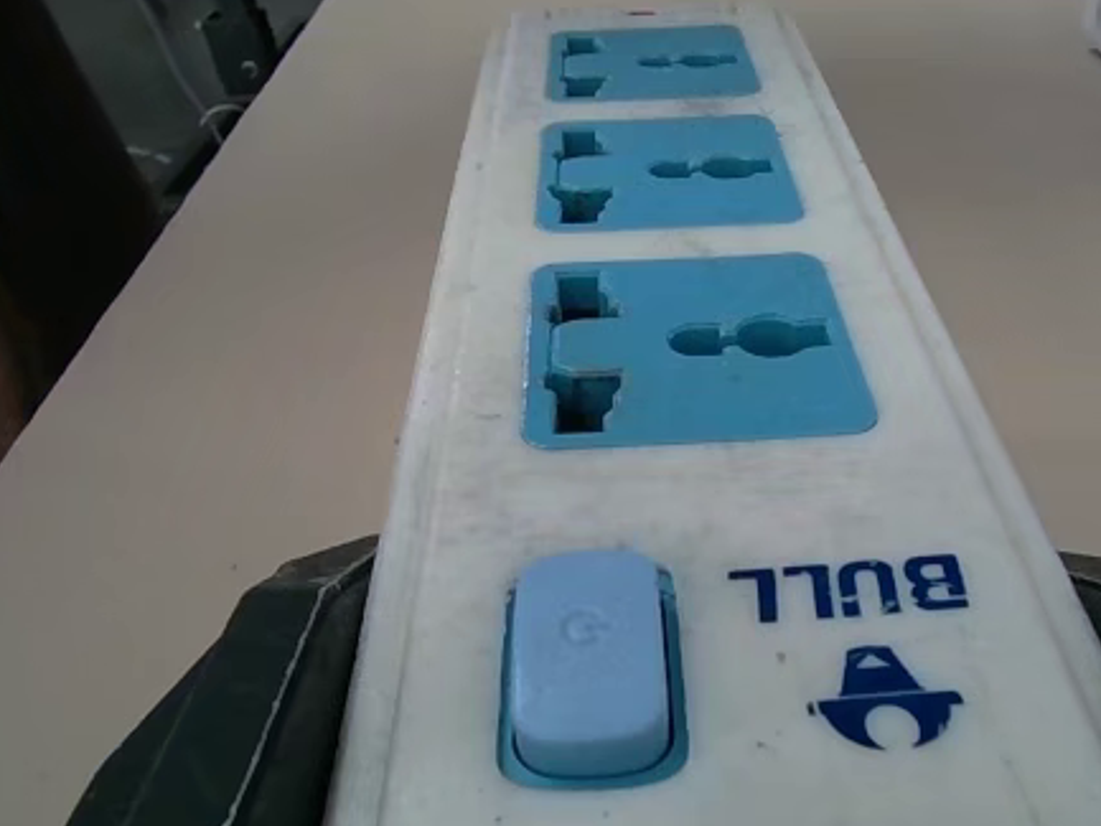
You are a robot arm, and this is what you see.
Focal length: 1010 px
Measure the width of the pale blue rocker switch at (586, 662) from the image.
Just about 1.1 centimeters.
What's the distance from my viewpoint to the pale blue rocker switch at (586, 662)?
Looks like 6.6 centimeters.
